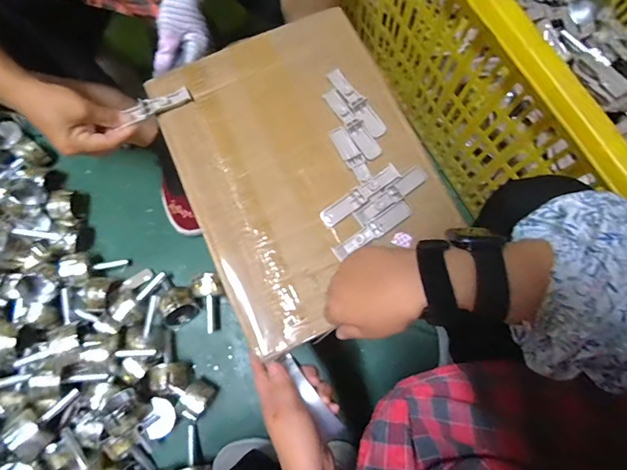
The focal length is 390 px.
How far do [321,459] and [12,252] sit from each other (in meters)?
0.636

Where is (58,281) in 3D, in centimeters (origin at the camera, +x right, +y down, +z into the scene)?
(-44.3, 8.1, 65.6)

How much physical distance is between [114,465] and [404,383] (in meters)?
0.516

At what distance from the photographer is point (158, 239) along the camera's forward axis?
0.752 metres

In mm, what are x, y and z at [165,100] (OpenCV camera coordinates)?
(-181, -164, 466)

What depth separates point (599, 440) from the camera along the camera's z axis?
358 mm

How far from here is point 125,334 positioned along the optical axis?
644 mm

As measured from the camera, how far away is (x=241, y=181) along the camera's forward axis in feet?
1.501

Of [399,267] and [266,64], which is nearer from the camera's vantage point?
[399,267]

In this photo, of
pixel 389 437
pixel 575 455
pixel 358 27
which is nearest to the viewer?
pixel 575 455

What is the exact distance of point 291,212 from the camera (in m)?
0.448

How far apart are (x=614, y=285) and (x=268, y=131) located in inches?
14.27

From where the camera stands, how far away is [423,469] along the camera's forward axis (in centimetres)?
46.1

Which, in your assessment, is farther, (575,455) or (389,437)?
(389,437)

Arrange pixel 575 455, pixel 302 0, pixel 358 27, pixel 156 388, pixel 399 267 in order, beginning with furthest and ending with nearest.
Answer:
pixel 358 27 > pixel 156 388 > pixel 302 0 > pixel 575 455 > pixel 399 267

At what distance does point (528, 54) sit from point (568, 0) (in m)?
0.566

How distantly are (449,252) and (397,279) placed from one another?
0.147 ft

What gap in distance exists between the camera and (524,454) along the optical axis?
37.4 centimetres

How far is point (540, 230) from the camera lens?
33.4 centimetres

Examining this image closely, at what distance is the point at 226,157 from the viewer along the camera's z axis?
464 mm

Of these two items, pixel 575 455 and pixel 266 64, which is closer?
pixel 575 455

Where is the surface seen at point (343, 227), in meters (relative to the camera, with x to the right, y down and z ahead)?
(0.033, -0.009, 0.438)

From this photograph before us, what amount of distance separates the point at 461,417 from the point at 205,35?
22.30 inches
